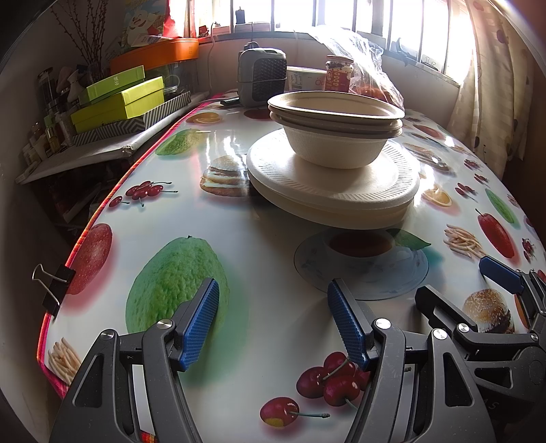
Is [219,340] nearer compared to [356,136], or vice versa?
[219,340]

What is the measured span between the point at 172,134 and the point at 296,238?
28.8 centimetres

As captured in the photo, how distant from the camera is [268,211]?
6.85 inches

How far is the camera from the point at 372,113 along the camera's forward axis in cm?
18.8

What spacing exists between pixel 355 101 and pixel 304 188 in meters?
0.148

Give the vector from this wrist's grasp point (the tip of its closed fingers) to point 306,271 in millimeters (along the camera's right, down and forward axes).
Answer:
(23, -6, 4)

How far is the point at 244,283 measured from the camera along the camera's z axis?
13.0 centimetres

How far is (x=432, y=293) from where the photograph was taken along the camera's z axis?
3.85 inches

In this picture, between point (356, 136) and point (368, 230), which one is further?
point (368, 230)

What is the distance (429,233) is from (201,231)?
0.203m

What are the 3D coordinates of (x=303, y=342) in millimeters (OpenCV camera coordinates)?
(18, 63, 103)

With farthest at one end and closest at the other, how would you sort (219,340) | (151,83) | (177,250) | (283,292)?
(151,83) → (177,250) → (283,292) → (219,340)

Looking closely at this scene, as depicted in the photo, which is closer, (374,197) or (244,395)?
(244,395)

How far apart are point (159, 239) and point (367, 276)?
0.160 m

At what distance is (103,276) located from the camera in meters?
0.125

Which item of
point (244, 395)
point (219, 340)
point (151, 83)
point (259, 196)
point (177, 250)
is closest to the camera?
point (244, 395)

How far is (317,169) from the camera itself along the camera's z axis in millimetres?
189

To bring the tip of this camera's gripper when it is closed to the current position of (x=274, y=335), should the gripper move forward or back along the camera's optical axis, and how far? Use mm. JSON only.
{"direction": "back", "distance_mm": 24}

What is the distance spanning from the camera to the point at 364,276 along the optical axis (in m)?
0.131

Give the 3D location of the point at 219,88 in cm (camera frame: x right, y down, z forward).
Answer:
(-18.7, -50.7, 61.9)

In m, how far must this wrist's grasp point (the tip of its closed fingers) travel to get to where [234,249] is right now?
0.037

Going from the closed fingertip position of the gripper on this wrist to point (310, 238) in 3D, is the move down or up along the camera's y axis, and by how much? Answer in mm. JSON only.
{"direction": "up", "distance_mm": 28}

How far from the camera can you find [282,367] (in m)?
0.093

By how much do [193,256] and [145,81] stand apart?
1.592 ft

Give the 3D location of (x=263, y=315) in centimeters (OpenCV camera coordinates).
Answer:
(-0.4, 5.0, 11.5)

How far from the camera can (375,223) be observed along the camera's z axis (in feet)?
0.465

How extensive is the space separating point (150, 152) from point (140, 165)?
42 millimetres
